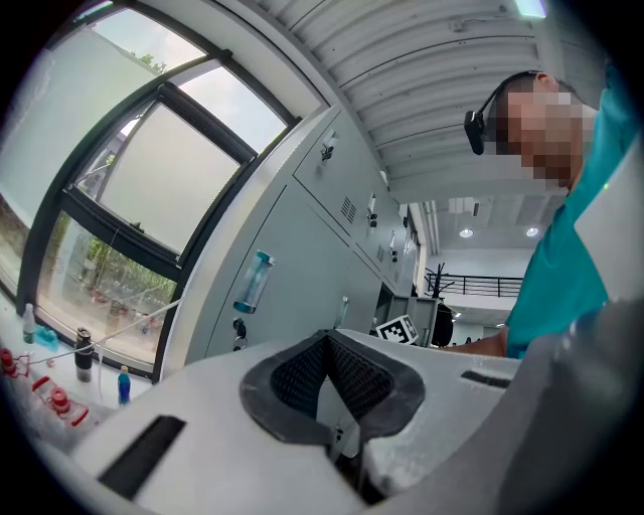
Q1. For point (x=257, y=161) and point (x=221, y=267), how much farther from the camera is the first?
A. 45.9 inches B. 26.7 inches
A1. B. 26.7 inches

Q2. Need depth of point (x=231, y=197) from the camera.
A. 31.0 inches B. 201.4 inches C. 108.0 inches D. 57.9 inches
A2. A. 31.0 inches

Q3. How far is point (x=276, y=175) from me, looking through this camera?
A. 33.0 inches B. 57.9 inches C. 10.7 inches D. 18.8 inches
A3. C. 10.7 inches

Q4. How far away does point (x=433, y=144) sit from the point where this was shot?
A. 45.2 inches B. 284.0 inches C. 83.4 inches D. 153.9 inches
A4. A. 45.2 inches

Q5. what is distance of point (x=197, y=358) to the camera
A. 13.6 inches B. 6.6 inches
A5. B. 6.6 inches

Q6. Next, the distance between point (x=197, y=358) and point (x=276, y=175).
A. 58.1 inches B. 119.4 inches C. 28.3 inches D. 13.8 inches
A6. D. 13.8 inches

Q7. If I'm looking through this camera, how far away is point (x=270, y=145)?
A. 76.1 inches B. 9.2 inches C. 18.6 inches D. 37.7 inches
A7. D. 37.7 inches

Q8. Judging from the image, how far is point (x=270, y=145) from point (x=433, y=144)?
A. 34.7 inches B. 61.9 inches C. 110.4 inches
A8. B. 61.9 inches

